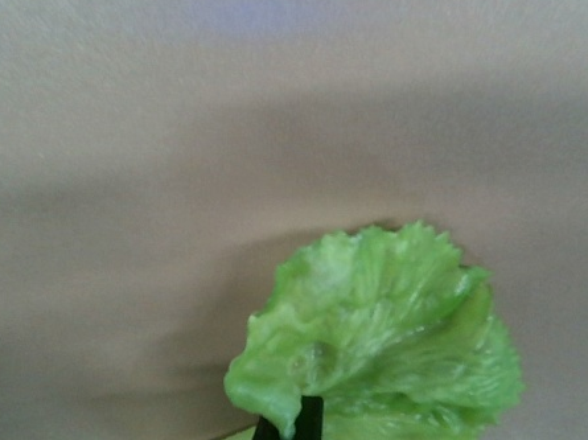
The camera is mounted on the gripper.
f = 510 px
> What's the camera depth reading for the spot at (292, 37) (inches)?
5.5
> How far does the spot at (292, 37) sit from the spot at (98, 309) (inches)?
3.9
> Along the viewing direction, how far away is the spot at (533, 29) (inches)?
5.6
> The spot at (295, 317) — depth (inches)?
6.1
